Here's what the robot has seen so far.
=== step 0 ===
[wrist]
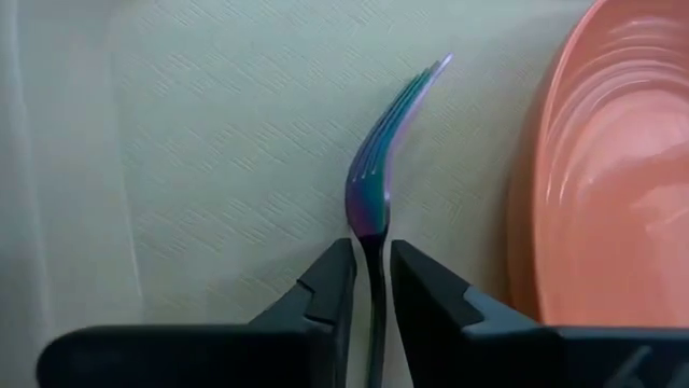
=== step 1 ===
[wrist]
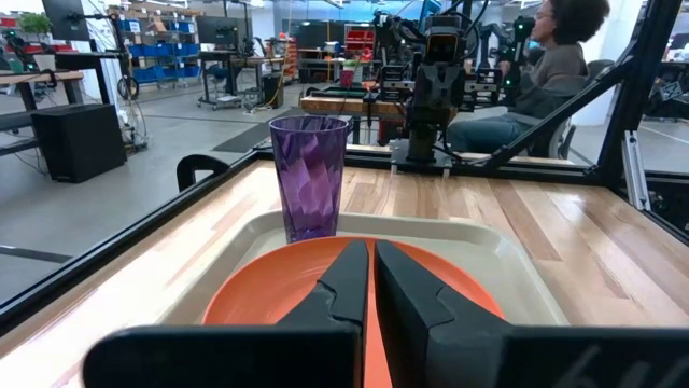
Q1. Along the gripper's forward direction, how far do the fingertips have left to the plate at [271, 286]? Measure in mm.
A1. 185 mm.

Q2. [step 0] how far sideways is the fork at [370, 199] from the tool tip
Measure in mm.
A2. Left: 3 mm.

